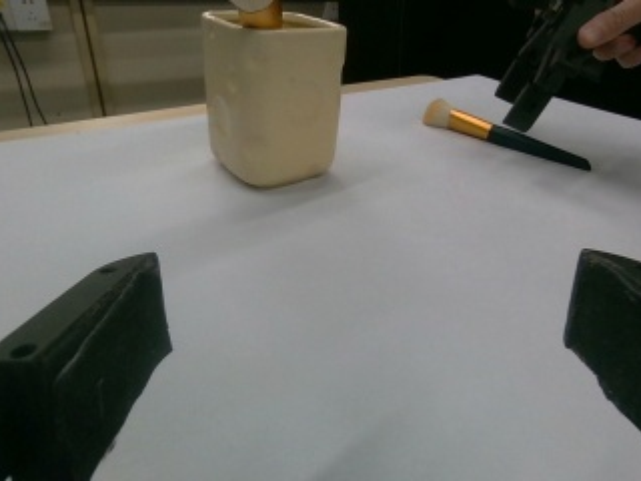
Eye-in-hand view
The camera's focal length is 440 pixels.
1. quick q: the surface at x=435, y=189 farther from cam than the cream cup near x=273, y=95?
yes
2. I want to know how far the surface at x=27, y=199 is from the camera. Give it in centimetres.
28.9 cm
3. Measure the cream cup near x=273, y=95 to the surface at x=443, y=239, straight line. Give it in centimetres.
14.4 cm
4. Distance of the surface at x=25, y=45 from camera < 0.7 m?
no
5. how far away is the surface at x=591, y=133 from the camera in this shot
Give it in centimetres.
48.9 cm
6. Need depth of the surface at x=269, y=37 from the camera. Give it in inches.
10.2 in
